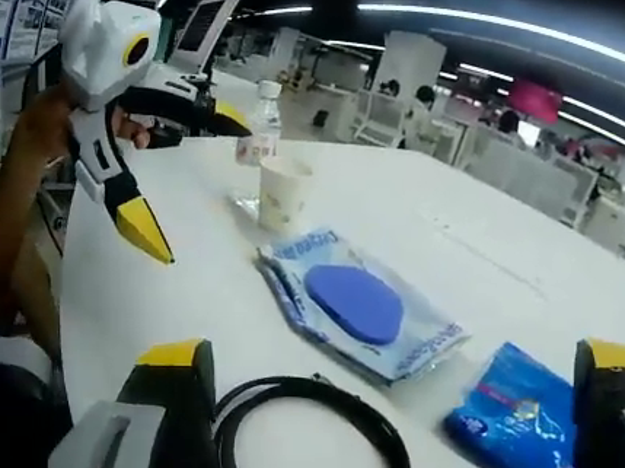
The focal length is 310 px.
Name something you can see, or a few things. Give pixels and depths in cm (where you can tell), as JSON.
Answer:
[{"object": "blue packet", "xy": [520, 414], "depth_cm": 15.8}, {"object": "paper cup", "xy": [283, 191], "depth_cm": 36.6}, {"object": "blue oval lid", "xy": [353, 303], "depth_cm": 28.8}, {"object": "laptop screen", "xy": [207, 28], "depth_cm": 64.0}, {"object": "small plastic bottle", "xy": [265, 137], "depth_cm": 39.5}, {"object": "coiled black cable", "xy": [309, 443]}]

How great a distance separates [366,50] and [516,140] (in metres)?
3.432

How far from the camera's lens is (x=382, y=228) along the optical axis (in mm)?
475

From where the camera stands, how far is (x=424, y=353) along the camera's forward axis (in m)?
0.223

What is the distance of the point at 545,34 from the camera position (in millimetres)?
2447

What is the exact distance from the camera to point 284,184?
36.0 centimetres

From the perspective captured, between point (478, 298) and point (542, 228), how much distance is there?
0.503 metres

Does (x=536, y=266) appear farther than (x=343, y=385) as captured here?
Yes

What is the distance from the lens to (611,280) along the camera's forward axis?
0.443m

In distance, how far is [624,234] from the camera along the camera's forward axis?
5.719 ft

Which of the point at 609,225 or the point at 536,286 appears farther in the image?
the point at 609,225

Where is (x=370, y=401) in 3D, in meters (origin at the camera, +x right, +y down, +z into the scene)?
(0.037, 0.128, 0.209)

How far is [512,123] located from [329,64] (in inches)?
127.46

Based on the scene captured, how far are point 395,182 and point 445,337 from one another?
0.504 metres

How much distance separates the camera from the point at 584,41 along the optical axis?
197.9 cm

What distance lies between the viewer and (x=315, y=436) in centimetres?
17.9

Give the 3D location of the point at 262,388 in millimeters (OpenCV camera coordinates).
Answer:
(-42, 112, 207)

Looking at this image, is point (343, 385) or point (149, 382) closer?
point (149, 382)
